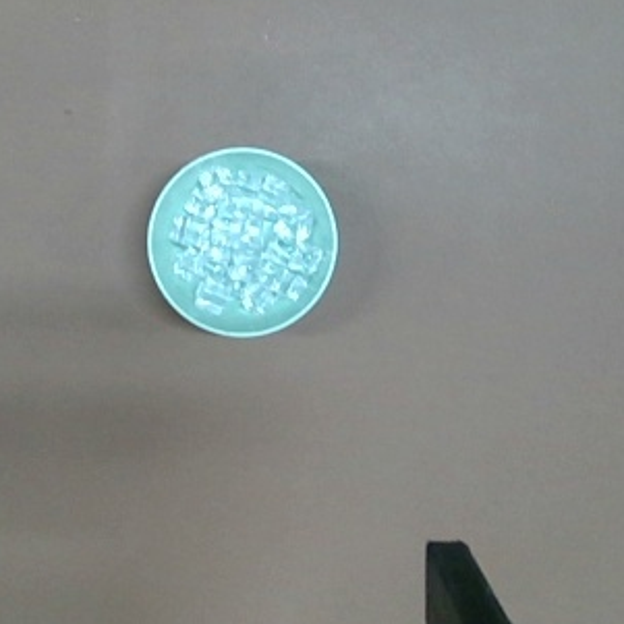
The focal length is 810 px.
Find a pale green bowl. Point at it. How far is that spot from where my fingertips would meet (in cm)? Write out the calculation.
Where the fingertips would meet: at (198, 560), depth ≈ 16.4 cm
Pale green bowl: at (235, 322), depth ≈ 59.4 cm
Forward = object depth - fingertip depth = 59.4 - 16.4 = 43.0 cm
Right of the fingertips ≈ -0.1 cm
Down from the fingertips ≈ -2.0 cm
Total distance = √(forward² + right² + down²) = √(43.0² + (-0.1)² + (-2.0)²) = 43.0 cm
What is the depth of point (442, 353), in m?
0.632
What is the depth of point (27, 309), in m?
0.628
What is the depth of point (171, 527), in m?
0.648
